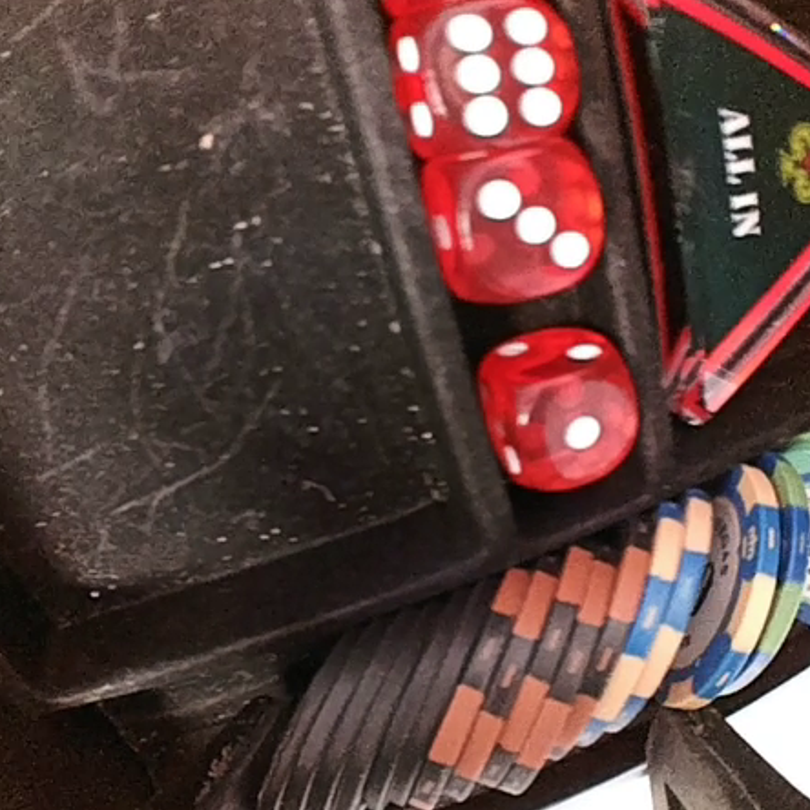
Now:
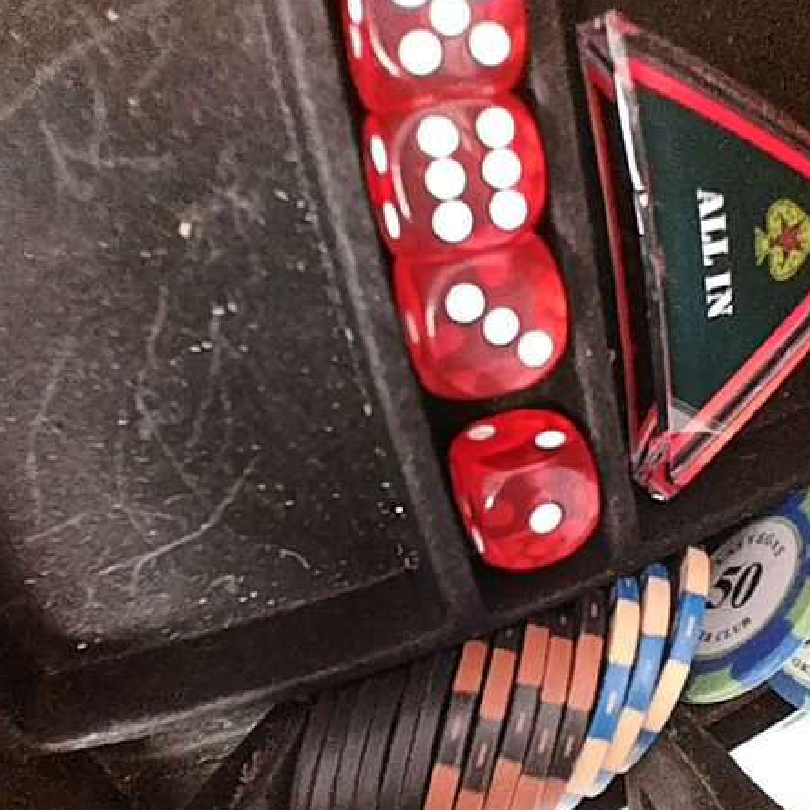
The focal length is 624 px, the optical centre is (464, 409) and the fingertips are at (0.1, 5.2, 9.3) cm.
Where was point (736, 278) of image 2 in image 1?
[762, 198]
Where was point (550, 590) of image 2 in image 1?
[587, 515]
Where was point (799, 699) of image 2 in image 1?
out of view
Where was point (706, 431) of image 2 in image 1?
[738, 354]
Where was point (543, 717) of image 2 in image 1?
[578, 638]
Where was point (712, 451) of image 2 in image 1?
[743, 375]
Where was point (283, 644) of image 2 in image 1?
[307, 581]
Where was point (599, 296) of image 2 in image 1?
[630, 206]
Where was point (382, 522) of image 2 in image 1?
[409, 450]
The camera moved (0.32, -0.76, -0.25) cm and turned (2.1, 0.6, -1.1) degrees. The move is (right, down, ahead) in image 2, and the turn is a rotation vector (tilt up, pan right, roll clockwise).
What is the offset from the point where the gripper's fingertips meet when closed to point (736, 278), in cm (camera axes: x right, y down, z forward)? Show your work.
Same point in image 1: (762, 198)
Lens distortion: too large to triangulate
Estimated depth ≈ 8.4 cm
Right of the camera ≈ 4.0 cm
Down from the camera ≈ -1.9 cm
From the fingertips = (right, down, depth) - fingertips = (4.0, -1.9, 8.4) - (0.1, 5.2, 9.3) = (3.9, -7.1, -0.9) cm
Between the fingers? no
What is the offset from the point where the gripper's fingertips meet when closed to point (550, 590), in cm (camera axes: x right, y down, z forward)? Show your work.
Same point in image 1: (587, 515)
Lens distortion: small
Corrected for the turn = (587, 515) rotated by (-2.1, -0.6, 1.1) degrees = (579, 541)
Shift in y = 541 - 590 = -49 px
Pixels from centre = 541 - 409 = 132 px
Depth = (focal length * move down - pixels from centre * move ahead) / shift = (624 * (-0.76) - 132 * (-0.25)) / (-49) = (-474.24 - (-33)) / (-49) = -441.24 / (-49) = 9.0 cm
Right of the camera = (x - centre x) * depth / focal length = (550 - 464) * 9.0 / 624 = 1.2 cm
Down from the camera = (y - centre y) * depth / focal length = (590 - 409) * 9.0 / 624 = 2.6 cm
From the fingertips = (right, down, depth) - fingertips = (1.2, 2.6, 9.0) - (0.1, 5.2, 9.3) = (1.1, -2.6, -0.3) cm
Between the fingers? no
